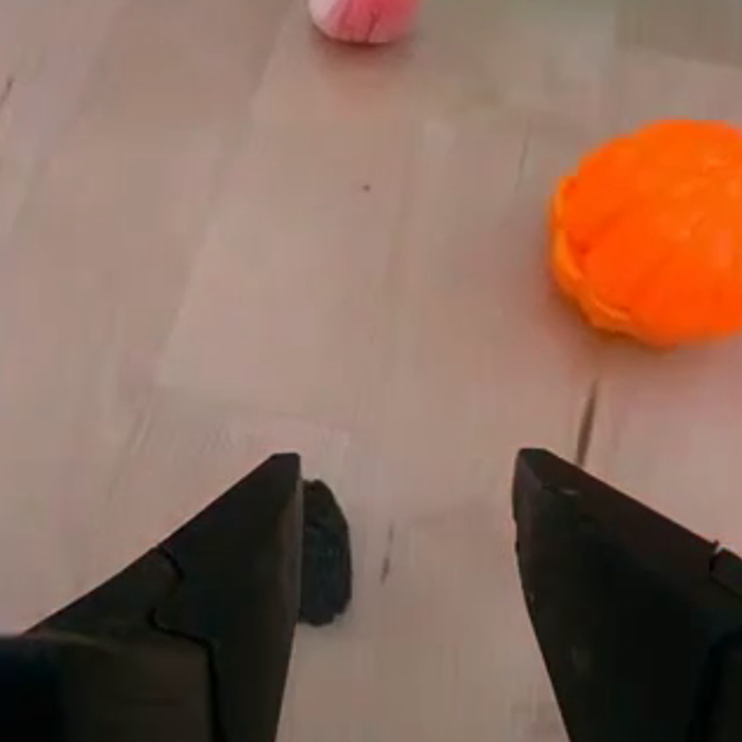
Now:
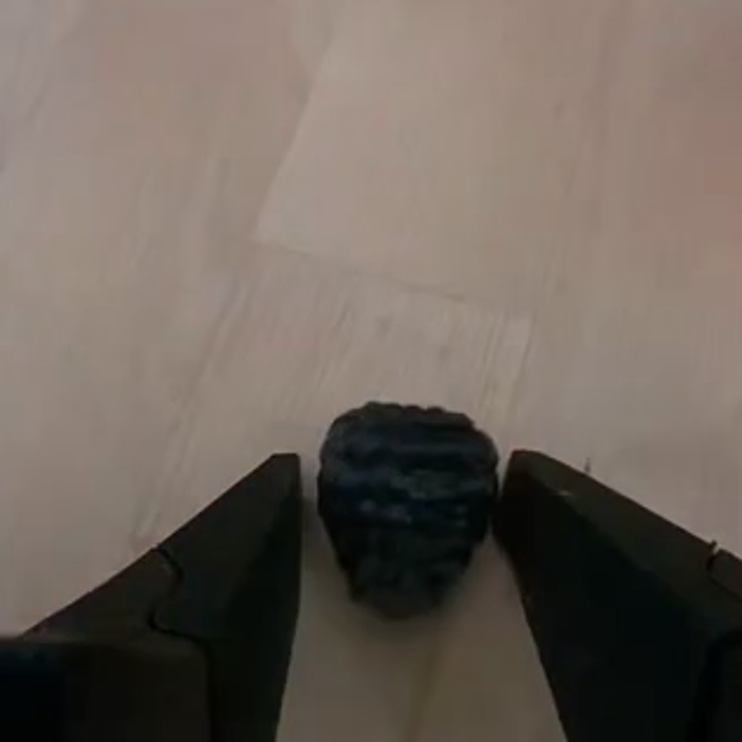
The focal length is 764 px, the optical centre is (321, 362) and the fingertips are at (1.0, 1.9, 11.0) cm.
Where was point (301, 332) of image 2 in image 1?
[189, 448]
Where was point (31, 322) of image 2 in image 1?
out of view
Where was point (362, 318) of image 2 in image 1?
[234, 435]
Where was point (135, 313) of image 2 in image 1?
[65, 441]
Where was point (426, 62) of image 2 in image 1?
[273, 253]
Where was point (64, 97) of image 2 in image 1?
[8, 285]
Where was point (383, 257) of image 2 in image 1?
[247, 391]
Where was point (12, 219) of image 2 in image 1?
out of view
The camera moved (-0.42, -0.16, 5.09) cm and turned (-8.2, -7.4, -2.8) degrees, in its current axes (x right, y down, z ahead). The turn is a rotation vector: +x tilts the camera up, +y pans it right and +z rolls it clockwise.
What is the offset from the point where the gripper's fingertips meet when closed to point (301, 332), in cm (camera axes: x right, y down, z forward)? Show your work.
In image 1: (189, 448)
Lens distortion: small
Without the rotation = (189, 448) rotated by (8.2, 7.4, 2.8) degrees = (288, 334)
Parallax in x = 288 - 301 = -13 px
Pixels from centre = 288 - 321 = -33 px
Depth = (focal length * move right - pixels from centre * move ahead) / parallax = (764 * (-0.42) - (-33) * 5.09) / (-13) = (-320.88 - (-167.97)) / (-13) = -152.91 / (-13) = 11.8 cm
Right of the camera = (x - centre x) * depth / focal length = (301 - 321) * 11.8 / 764 = -0.3 cm
Down from the camera = (y - centre y) * depth / focal length = (332 - 362) * 11.8 / 764 = -0.5 cm
Offset = (right, down, depth) - fingertips = (-0.3, -0.5, 11.8) - (1.0, 1.9, 11.0) = (-1.3, -2.4, 0.8) cm
Is that point where the fingertips would close? no
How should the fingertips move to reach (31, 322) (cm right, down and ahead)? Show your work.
In image 1: out of view, so can't triangulate
Depth by eye ~ 12.0 cm
Right of the camera = (x - centre x) * depth / focal length = (31 - 321) * 12.0 / 764 = -4.6 cm
Down from the camera = (y - centre y) * depth / focal length = (322 - 362) * 12.0 / 764 = -0.6 cm
Offset = (right, down, depth) - fingertips = (-4.6, -0.6, 12.0) - (1.0, 1.9, 11.0) = (-5.6, -2.5, 1.0) cm
Is that point where the fingertips would close? no
